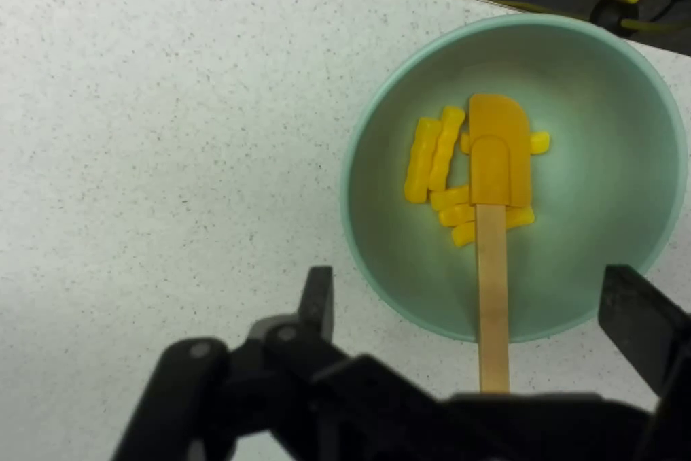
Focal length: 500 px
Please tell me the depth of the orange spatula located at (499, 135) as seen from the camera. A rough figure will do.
I'd say 30 cm.

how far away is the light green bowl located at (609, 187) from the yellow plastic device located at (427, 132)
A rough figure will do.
They're about 11 cm apart.

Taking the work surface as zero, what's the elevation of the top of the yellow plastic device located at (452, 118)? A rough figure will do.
Its top is 2 cm up.

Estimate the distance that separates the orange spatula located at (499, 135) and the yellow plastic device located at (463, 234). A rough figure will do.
They're about 7 cm apart.

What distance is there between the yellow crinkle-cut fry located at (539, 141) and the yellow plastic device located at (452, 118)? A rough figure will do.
approx 6 cm

